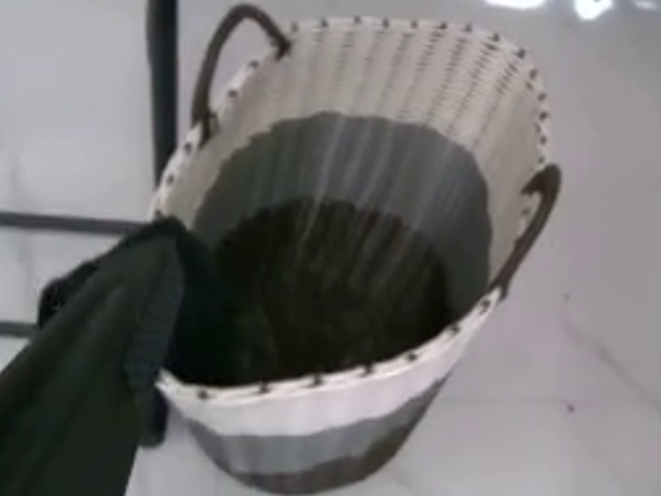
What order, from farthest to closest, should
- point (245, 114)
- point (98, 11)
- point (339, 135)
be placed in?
point (98, 11)
point (339, 135)
point (245, 114)

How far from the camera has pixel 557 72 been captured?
150.6 centimetres

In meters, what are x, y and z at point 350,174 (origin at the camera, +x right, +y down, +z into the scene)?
(0.027, -0.089, 1.048)

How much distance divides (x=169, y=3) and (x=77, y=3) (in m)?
0.737

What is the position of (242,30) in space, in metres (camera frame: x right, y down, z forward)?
(-0.138, -0.352, 1.417)

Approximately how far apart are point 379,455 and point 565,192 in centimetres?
61.5

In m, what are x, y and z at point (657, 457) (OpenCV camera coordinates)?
(0.467, 0.300, 1.157)

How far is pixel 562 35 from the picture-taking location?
5.117ft

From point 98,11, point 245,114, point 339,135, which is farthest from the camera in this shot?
point 98,11

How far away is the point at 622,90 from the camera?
4.993ft

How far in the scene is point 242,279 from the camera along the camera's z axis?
110.4 centimetres

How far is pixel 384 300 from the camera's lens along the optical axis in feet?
3.761

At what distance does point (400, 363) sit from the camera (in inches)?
26.13

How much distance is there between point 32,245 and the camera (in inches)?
45.73

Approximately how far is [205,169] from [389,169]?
301 millimetres

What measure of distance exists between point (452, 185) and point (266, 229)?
0.239 m

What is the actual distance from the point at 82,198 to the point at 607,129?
2.867 ft

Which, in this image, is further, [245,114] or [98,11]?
[98,11]

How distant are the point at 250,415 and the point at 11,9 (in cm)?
92.9

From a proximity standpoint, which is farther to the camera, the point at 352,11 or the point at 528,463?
the point at 352,11

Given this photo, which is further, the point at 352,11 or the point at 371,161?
the point at 352,11

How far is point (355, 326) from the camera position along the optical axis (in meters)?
1.143

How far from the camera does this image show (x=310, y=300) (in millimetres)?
1153
